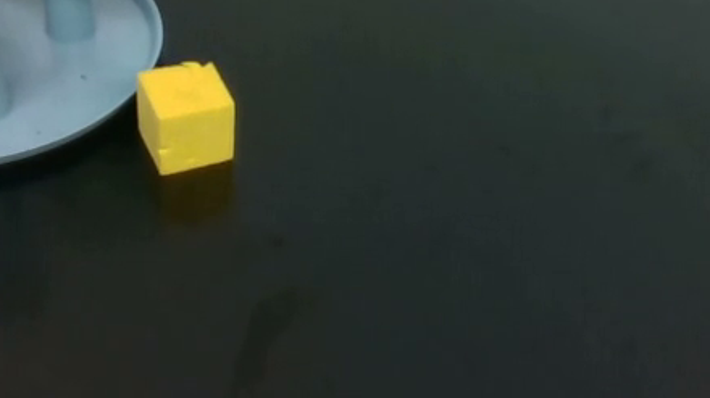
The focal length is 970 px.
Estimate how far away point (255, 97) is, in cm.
41.5
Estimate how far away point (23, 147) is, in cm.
36.2
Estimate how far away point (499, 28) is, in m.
0.489
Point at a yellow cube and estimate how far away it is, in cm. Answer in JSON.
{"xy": [186, 105], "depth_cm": 36.4}
